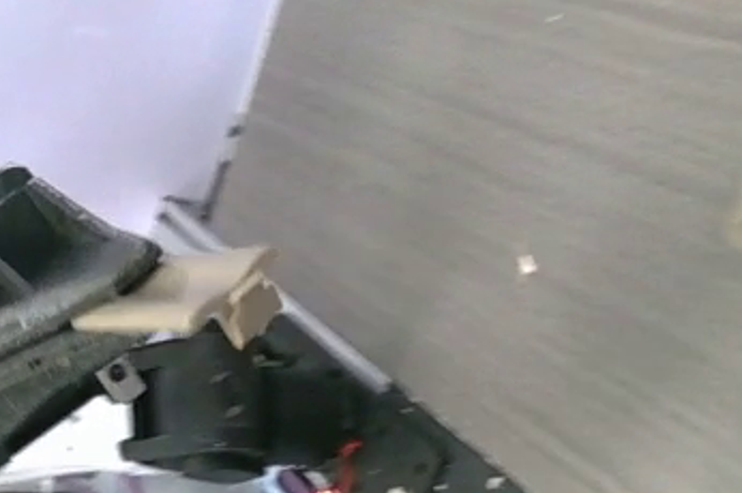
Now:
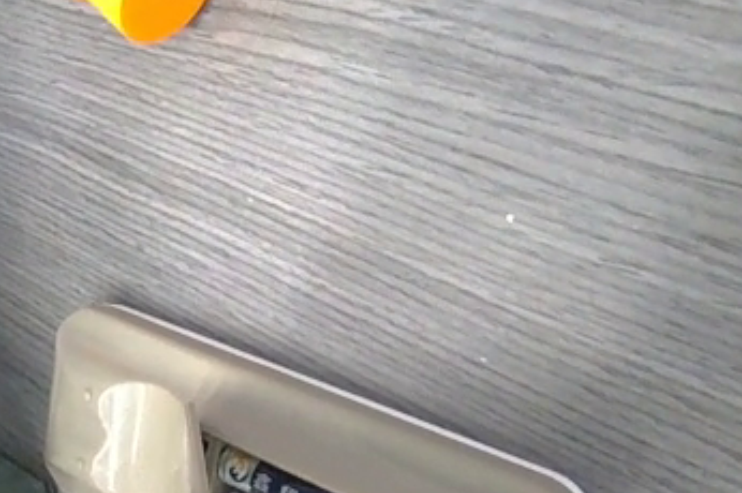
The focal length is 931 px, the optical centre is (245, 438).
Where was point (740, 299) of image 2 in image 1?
out of view
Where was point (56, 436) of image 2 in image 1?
out of view
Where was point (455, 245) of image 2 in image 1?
out of view
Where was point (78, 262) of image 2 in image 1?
out of view
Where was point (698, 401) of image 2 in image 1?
out of view
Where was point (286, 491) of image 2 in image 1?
out of view
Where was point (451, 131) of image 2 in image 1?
out of view
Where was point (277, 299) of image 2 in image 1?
out of view
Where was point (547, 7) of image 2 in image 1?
out of view
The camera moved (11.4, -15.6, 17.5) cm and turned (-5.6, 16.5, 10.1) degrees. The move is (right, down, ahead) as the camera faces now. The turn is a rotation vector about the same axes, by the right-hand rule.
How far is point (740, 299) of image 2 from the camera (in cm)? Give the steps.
Same point in image 1: out of view, so can't triangulate
Estimated depth ≈ 14.3 cm
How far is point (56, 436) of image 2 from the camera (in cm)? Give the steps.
Same point in image 1: out of view, so can't triangulate
Estimated depth ≈ 22.4 cm
